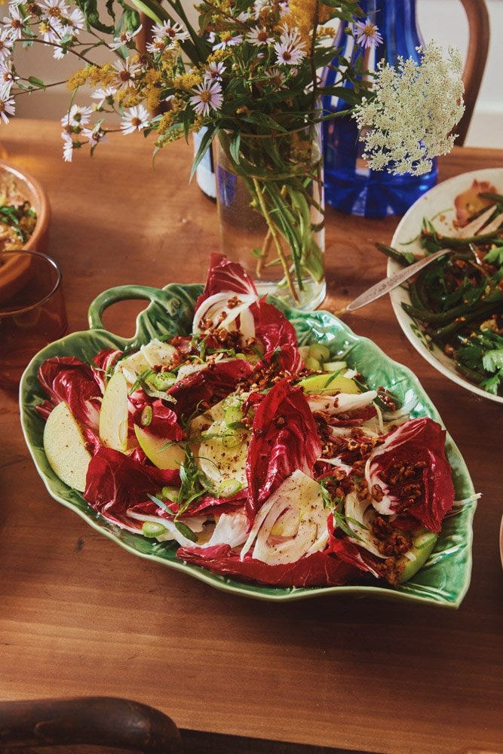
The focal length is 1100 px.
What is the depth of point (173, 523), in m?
0.747
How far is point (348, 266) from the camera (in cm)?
100.2
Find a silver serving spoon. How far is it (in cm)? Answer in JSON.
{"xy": [392, 280], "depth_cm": 90.6}
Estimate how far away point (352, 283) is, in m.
0.985
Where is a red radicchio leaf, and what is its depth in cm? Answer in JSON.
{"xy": [268, 573], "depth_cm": 71.0}
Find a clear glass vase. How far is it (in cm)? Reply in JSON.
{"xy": [274, 212], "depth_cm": 86.2}
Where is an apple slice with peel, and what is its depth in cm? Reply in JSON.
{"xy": [66, 447], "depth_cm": 78.3}
